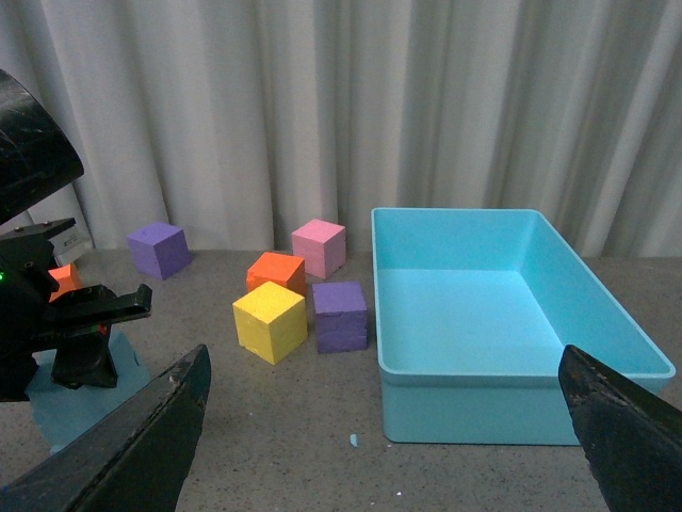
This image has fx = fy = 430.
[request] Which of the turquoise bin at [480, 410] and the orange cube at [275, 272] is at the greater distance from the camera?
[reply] The orange cube, by depth.
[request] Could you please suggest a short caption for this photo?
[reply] Colourful cubes beside an empty bin
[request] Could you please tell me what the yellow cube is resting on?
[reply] The grey tabletop
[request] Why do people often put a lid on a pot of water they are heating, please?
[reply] A lid keeps the heat in, so the water boils sooner.
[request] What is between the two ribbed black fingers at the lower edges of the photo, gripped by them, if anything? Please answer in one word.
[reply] Nothing
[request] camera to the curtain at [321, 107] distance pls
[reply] Depth: 0.61 metres.
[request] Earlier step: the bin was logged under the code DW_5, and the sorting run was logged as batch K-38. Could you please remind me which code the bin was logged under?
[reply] DW_5
